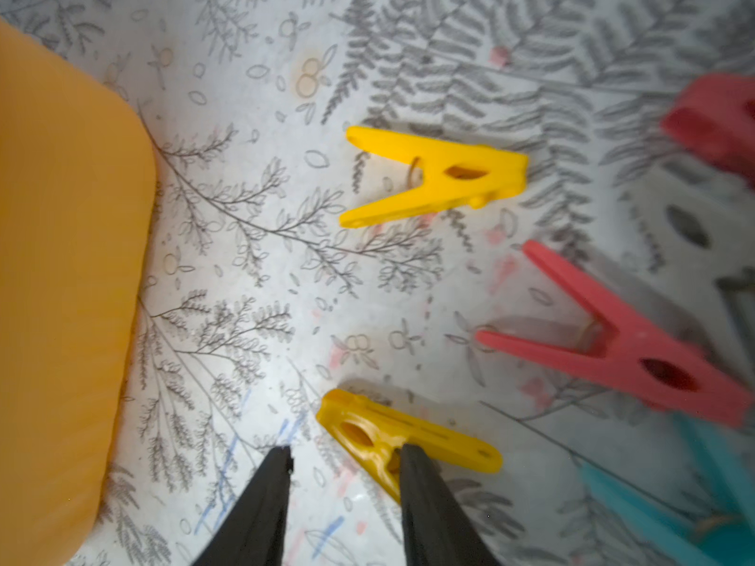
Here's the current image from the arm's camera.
Prompt: Does the box at (18, 294) lie on the left-hand or right-hand side of the gripper?
Response: left

Prompt: Which way must you shift to be aligned with the yellow clothespin at (385, 435): left or right?
Response: right

Prompt: After a 2 centimetres push forward along its pointing axis, is the end effector still shy of the yellow clothespin at (385, 435)? Answer yes or no.
Response: no

Prompt: What forward distance along the gripper's pointing direction separates the fingertips from the box at (18, 294)? Round it. Spell it out.
Response: two centimetres

